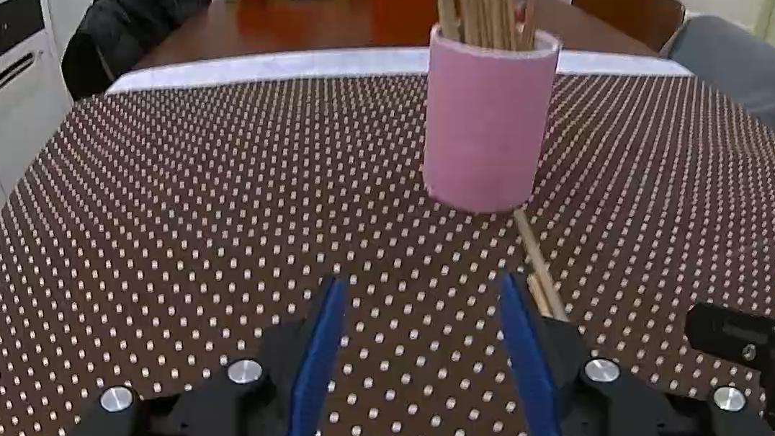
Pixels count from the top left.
Q: If we cropped this photo down to only its left half, would the part of the brown polka-dot placemat located at <172, 225> still be in it?
A: Yes.
Q: If the photo were read like a map with north at the top, which of the pink cup located at <488, 101> or the wooden chopstick located at <536, 257> would be further south?
A: The wooden chopstick.
